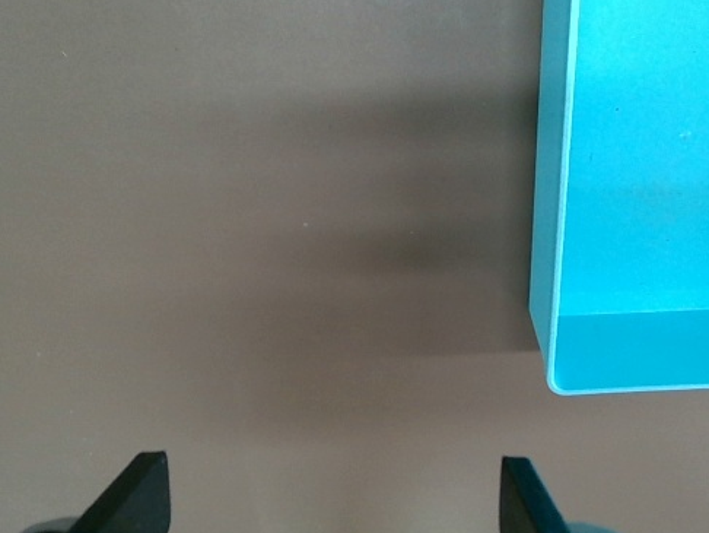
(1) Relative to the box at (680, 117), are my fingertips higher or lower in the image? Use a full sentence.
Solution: In the image, the fingertips appear lower than the box at (680, 117).
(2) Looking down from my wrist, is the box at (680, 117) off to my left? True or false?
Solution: False
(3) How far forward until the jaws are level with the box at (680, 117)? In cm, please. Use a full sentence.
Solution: Projected onto the approach axis, the distance from the fingertips to the box at (680, 117) comes to 27.1 cm.
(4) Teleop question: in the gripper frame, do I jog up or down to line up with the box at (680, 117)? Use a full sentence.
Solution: To aim directly at the box at (680, 117), the end effector must shift, in its own frame, up.
